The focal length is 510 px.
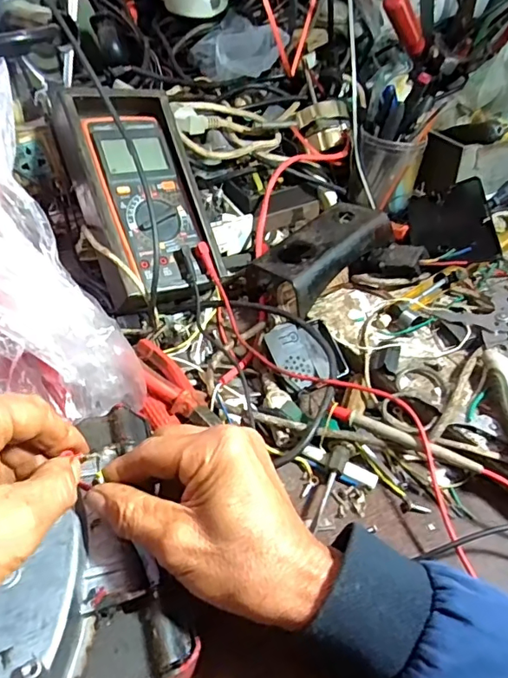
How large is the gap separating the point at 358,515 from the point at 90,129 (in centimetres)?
41.6

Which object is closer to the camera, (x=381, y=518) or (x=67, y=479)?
(x=67, y=479)

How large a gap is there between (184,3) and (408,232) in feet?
1.723

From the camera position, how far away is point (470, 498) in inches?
14.33

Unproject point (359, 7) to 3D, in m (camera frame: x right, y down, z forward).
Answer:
(0.160, -0.503, 0.772)

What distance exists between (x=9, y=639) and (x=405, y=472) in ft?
0.881

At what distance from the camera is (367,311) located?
0.474 m

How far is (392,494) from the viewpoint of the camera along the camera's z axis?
0.366 metres

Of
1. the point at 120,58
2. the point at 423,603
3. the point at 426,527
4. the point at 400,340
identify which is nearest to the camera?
the point at 423,603

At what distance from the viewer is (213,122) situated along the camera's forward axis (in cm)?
62.1

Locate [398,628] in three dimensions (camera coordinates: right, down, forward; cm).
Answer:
(6.5, 13.0, 23.0)

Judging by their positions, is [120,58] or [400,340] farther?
[120,58]

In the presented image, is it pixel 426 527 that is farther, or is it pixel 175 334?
pixel 175 334

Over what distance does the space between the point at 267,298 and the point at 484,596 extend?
34.2 cm

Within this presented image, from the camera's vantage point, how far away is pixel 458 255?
46.9 centimetres

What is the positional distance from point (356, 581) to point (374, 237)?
1.175 feet

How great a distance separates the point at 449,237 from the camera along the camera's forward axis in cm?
51.6

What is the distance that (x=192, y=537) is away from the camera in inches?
9.57

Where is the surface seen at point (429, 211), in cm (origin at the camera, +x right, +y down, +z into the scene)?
(19.8, -14.3, 57.5)

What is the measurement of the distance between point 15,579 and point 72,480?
61 millimetres

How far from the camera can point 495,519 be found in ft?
1.154

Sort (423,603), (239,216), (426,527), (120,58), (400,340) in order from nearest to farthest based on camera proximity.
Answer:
(423,603), (426,527), (400,340), (239,216), (120,58)

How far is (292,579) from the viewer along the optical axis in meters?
0.240
